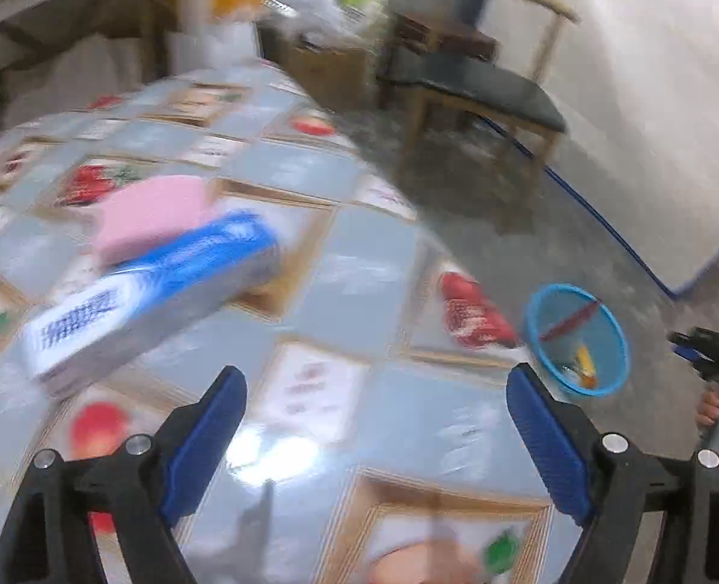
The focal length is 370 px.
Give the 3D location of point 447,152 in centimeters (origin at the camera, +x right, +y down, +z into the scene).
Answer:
(33.6, -53.4, 132.3)

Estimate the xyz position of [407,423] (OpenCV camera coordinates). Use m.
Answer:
(0.030, 0.084, 0.225)

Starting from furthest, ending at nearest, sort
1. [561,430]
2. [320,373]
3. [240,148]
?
[240,148]
[320,373]
[561,430]

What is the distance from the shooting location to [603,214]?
1.22 meters

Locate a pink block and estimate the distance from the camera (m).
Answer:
(154, 215), 0.264 m

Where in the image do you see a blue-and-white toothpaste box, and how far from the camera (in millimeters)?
(148, 300), 214 millimeters

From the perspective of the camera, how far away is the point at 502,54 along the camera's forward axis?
1334 millimetres

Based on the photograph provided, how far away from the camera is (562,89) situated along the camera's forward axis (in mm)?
1163

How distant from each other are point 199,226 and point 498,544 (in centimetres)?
31.5

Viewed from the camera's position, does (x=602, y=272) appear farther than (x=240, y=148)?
Yes

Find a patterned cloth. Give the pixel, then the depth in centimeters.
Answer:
(352,306), 27.3 centimeters

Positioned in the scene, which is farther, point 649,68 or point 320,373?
point 649,68

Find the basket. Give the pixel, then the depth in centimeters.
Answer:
[614,330], 65.0 centimeters

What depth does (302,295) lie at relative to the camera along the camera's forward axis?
274 millimetres

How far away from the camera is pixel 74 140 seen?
0.37m

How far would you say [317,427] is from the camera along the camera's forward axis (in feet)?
0.71

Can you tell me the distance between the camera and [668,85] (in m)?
0.79

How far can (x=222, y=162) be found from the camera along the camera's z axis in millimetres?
361

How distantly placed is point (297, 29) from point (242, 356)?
146.4cm

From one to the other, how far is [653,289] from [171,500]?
5.000 ft

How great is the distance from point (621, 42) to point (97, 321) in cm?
160.7
